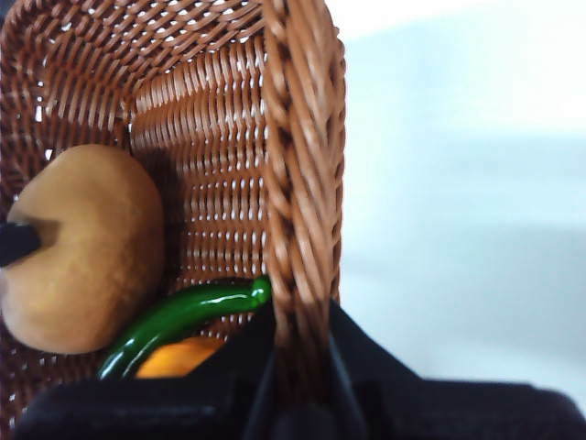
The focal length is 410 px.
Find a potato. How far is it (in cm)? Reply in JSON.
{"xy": [82, 247], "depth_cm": 17.5}
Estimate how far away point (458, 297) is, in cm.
24.1
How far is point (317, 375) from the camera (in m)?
0.099
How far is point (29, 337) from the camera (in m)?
0.173
